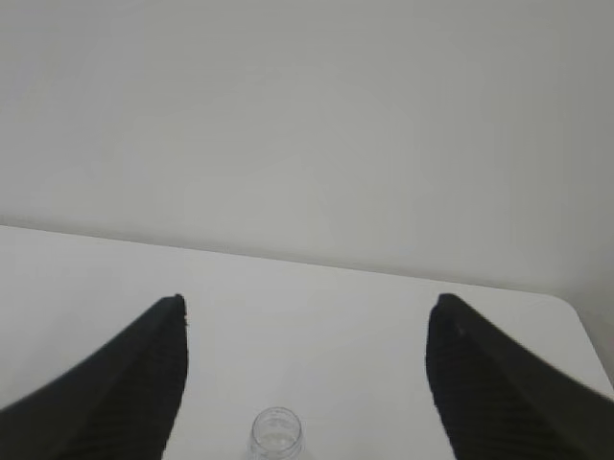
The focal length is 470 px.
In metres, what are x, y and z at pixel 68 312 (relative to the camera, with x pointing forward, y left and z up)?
(0.554, 0.281, -0.117)

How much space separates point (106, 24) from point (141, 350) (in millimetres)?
503

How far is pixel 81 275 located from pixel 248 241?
0.218 m

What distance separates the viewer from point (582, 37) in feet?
1.443

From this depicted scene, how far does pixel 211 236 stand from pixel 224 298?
113 mm

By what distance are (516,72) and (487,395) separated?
1.492 feet

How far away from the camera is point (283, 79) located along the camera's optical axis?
1.669 feet

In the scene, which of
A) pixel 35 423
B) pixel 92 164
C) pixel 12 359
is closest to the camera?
pixel 35 423

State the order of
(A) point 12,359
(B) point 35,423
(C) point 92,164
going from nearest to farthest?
(B) point 35,423 → (A) point 12,359 → (C) point 92,164

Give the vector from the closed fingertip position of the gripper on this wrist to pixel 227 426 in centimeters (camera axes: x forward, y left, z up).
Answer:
(32.4, 7.5, -17.6)

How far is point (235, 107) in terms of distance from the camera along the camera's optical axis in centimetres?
53.8

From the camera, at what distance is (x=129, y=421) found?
8.4 centimetres

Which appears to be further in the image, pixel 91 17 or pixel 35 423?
pixel 91 17

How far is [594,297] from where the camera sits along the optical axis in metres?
0.613

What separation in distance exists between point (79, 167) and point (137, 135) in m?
0.107

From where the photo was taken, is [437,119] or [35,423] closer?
[35,423]

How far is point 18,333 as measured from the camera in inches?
20.66

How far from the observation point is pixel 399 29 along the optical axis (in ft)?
1.509

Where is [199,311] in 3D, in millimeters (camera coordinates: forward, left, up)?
(563, 131, -118)

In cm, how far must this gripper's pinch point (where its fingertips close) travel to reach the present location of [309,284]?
49.4

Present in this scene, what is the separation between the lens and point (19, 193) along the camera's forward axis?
0.666m

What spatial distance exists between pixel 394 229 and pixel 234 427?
0.992 feet

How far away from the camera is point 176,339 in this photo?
4.25 inches

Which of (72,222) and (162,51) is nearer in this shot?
(162,51)

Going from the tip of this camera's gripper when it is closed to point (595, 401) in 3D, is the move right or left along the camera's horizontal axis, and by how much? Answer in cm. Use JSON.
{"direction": "right", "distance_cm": 4.5}

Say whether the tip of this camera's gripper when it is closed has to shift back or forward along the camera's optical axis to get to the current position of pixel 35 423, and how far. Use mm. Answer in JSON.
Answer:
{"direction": "back", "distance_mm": 54}

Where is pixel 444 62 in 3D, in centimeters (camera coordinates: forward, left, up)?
(47.5, -13.6, 15.1)
